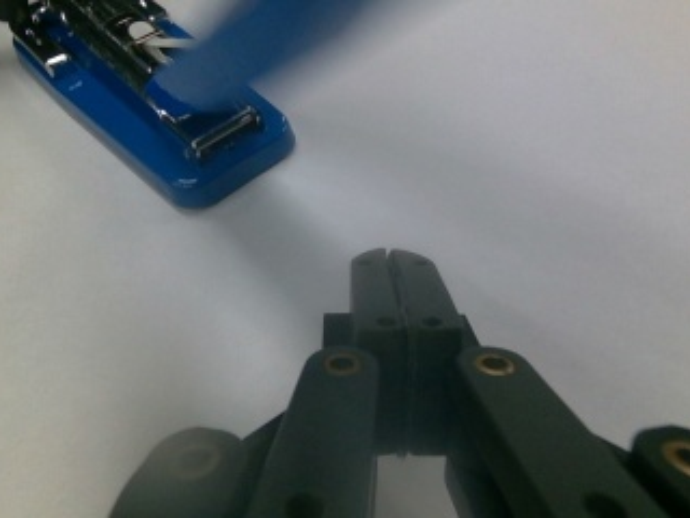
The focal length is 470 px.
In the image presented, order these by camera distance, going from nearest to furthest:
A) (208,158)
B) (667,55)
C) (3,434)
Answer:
(3,434)
(208,158)
(667,55)

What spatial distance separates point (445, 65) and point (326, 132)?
64 mm

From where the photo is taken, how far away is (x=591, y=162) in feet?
0.541

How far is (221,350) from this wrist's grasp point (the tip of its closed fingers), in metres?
0.049

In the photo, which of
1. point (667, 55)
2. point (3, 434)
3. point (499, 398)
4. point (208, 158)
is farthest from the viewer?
point (667, 55)

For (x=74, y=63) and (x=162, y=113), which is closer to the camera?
(x=162, y=113)

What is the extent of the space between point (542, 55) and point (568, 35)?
0.021 meters

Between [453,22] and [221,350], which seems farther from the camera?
[453,22]

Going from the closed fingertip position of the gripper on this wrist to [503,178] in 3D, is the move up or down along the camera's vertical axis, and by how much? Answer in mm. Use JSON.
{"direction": "up", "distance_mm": 34}

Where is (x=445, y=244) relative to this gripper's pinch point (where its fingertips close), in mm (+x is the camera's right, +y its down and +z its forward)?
(22, -11, 34)

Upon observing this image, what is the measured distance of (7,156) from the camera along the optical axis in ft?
0.553

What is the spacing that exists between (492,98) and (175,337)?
146 millimetres

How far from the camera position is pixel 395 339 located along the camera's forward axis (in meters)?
0.077

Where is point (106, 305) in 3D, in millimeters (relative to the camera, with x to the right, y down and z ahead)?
(-69, 13, 135)

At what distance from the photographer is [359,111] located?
7.11 inches

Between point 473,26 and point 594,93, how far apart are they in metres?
0.063

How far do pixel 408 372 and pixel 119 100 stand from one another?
0.147m

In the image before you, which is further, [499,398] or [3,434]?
[3,434]

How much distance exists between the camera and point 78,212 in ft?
0.506

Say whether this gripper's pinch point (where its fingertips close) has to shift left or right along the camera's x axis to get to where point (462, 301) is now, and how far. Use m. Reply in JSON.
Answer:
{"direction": "right", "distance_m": 0.025}

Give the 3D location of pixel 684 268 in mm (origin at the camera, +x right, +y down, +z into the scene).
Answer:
(103, 3, 141)

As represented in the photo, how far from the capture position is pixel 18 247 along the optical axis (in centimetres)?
14.7

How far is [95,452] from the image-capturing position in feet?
0.372

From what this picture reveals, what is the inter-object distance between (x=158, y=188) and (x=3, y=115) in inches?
3.22

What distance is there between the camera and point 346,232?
0.149 m

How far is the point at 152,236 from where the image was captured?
0.488 feet

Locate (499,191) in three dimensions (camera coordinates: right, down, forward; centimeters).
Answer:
(5.2, -2.3, 15.8)
